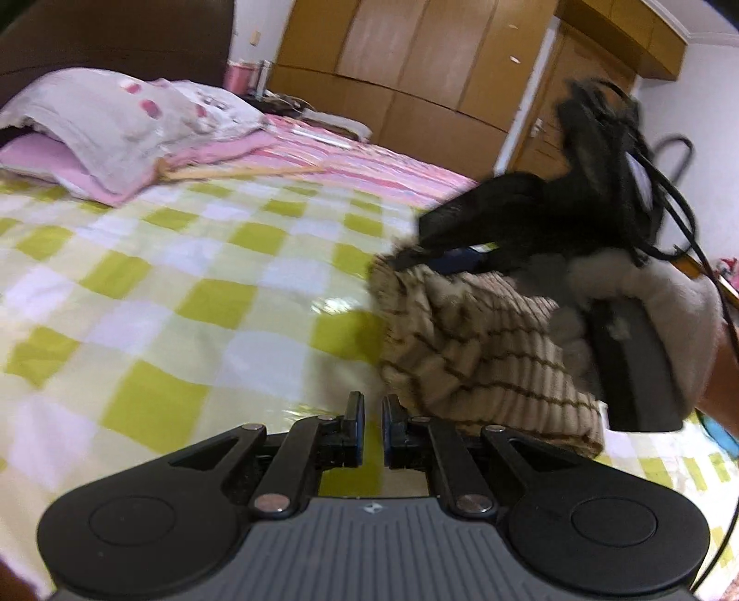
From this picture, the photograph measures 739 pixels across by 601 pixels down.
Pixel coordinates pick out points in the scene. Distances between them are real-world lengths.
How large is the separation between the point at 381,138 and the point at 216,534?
7.872 ft

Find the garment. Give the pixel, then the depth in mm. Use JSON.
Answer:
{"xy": [485, 352], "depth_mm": 229}

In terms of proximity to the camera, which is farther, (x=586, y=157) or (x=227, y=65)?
(x=227, y=65)

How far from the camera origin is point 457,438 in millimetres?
88

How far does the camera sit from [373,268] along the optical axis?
0.34 m

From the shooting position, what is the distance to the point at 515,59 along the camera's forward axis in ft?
5.52

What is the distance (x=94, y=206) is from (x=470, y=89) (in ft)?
7.59

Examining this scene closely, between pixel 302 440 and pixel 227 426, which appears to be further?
pixel 227 426

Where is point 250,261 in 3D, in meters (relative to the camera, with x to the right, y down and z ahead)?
(-0.116, -0.056, 0.310)

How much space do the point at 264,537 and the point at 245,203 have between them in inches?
17.36

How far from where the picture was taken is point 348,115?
200.3 cm

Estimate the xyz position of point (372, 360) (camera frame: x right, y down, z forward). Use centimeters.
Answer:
(-0.1, 3.0, 25.5)

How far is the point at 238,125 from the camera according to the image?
0.64 m

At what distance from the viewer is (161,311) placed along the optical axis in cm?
22.8

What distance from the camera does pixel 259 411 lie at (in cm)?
19.0

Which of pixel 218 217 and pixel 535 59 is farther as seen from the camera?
pixel 535 59

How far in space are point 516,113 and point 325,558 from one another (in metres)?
2.59

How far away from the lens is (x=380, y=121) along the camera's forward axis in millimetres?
2020
